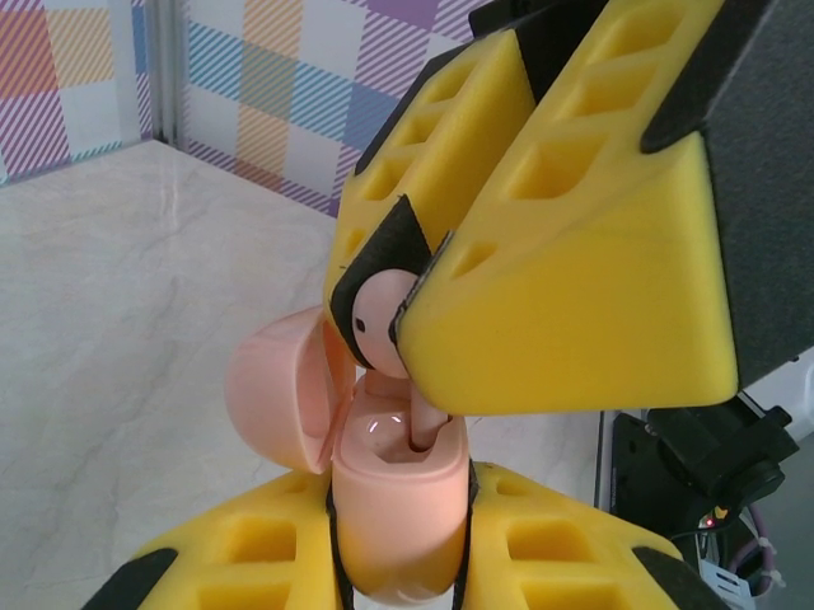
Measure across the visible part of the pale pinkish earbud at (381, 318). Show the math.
Physical size ≈ 1.5 cm
Edge pixels: (377, 370), (386, 270)
Size in pixels = √((386 - 377)² + (370 - 270)²) = 100 px
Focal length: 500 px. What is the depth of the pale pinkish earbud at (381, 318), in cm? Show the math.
Distance from the camera = focal length × physical size / size in pixels = 500 × 1.5 / 100 = 7.5 cm
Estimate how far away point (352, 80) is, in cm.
67.1
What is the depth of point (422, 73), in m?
0.105
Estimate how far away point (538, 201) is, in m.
0.056
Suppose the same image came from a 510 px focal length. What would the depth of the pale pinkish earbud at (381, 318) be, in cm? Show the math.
Distance from the camera = focal length × physical size / size in pixels = 510 × 1.5 / 100 = 7.7 cm
